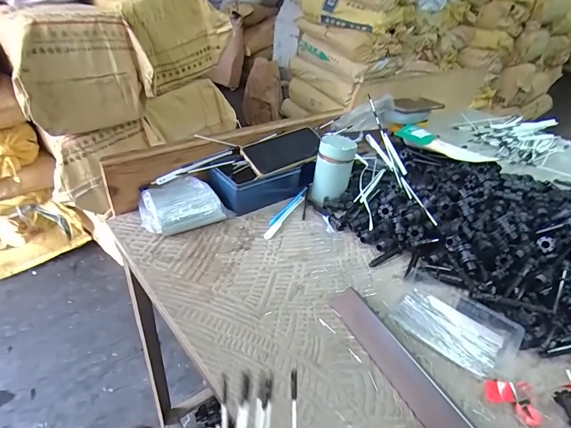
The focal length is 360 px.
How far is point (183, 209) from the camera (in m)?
0.553
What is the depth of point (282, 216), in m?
0.623
